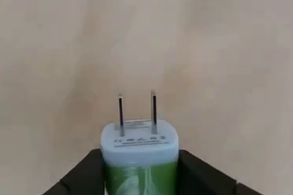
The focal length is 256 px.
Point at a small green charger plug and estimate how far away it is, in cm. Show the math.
Pixel: (140, 170)
Edge pixels: (105, 165), (178, 154)
Apparent size = √((178 - 105)² + (165 - 154)²) = 74 px
Actual size ≈ 2.6 cm
Distance from the camera = focal length · actual size / apparent size = 256 · 2.6 / 74 = 9.0 cm
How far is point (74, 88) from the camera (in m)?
0.134
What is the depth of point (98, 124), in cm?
13.9
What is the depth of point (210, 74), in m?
0.141
